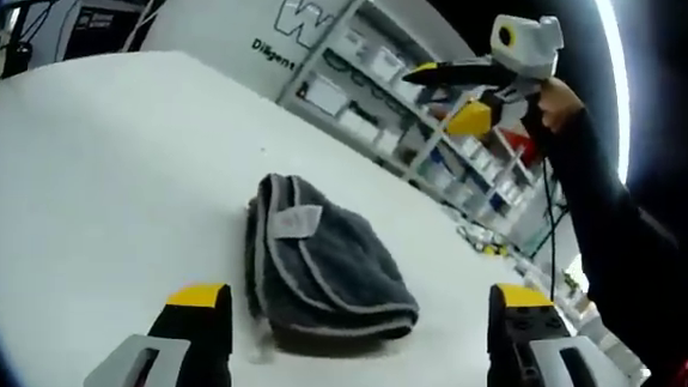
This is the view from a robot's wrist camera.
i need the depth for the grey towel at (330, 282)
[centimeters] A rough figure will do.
The distance from the camera to the grey towel at (330, 282) is 20 cm.

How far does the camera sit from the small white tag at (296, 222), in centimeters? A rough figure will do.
Measured from the camera, the small white tag at (296, 222) is 22 cm away.

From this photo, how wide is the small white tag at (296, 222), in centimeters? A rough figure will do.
The small white tag at (296, 222) is approximately 3 cm in width.

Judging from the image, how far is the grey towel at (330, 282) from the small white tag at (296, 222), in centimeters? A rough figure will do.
In the real scene, the grey towel at (330, 282) and the small white tag at (296, 222) are separated by 6 cm, point to point.

